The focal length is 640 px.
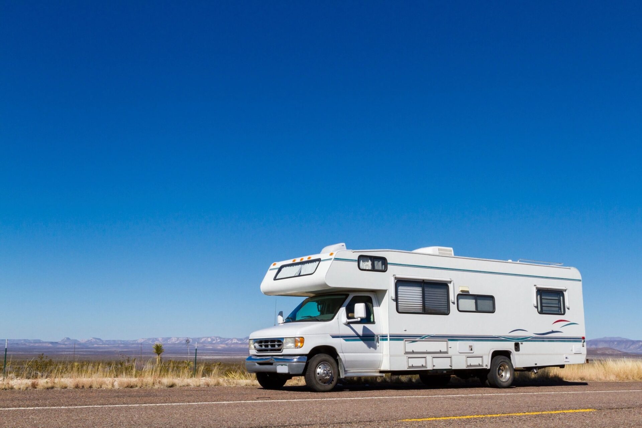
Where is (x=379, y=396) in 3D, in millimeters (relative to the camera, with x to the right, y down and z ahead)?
(1114, 3468, 12070)

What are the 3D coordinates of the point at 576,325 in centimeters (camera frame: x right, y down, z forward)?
(710, 311, 1767)

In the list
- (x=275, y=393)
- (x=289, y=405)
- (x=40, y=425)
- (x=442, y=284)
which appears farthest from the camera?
(x=442, y=284)

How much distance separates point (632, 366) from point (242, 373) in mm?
13040

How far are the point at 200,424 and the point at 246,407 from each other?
1.90 m

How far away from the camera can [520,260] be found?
17.2 metres

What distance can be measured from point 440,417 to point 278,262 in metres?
7.48

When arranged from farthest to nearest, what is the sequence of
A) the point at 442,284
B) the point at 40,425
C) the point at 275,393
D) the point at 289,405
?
the point at 442,284, the point at 275,393, the point at 289,405, the point at 40,425

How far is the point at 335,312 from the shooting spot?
1387cm

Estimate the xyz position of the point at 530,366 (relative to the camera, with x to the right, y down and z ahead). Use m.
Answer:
(5.45, 3.97, 16.56)

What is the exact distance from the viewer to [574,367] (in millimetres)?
21219

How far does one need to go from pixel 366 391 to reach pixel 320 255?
306 cm

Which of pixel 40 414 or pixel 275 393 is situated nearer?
pixel 40 414

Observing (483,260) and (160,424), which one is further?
(483,260)

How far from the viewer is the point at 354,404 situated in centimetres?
1041

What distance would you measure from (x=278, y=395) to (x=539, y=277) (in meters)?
8.67

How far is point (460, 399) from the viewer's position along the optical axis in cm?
1164

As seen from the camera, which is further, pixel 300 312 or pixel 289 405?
pixel 300 312

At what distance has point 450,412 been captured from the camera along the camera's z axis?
942 cm

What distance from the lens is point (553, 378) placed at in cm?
1966

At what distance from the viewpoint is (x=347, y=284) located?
45.2ft

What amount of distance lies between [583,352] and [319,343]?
8513mm

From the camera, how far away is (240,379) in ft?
52.7
